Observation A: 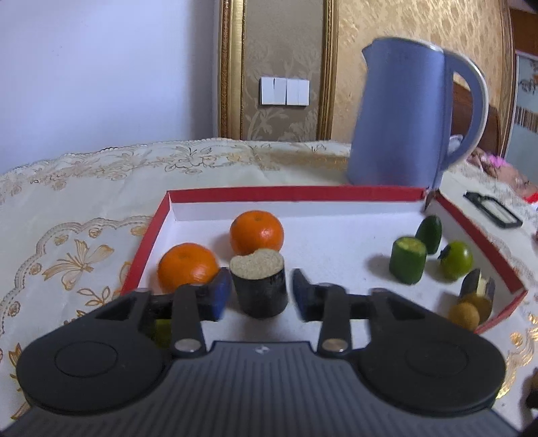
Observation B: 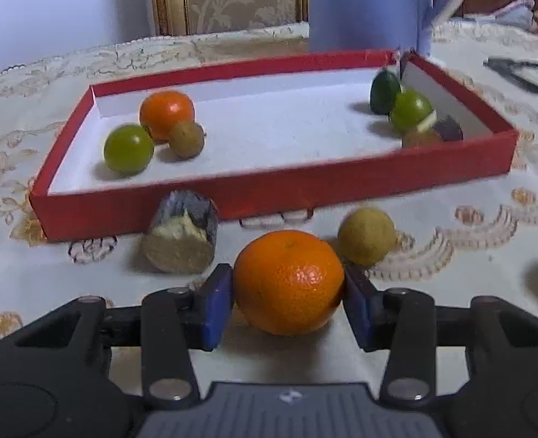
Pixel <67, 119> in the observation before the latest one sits 60.4 cm from the camera.
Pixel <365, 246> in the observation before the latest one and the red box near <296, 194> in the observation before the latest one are 8.8 cm apart.
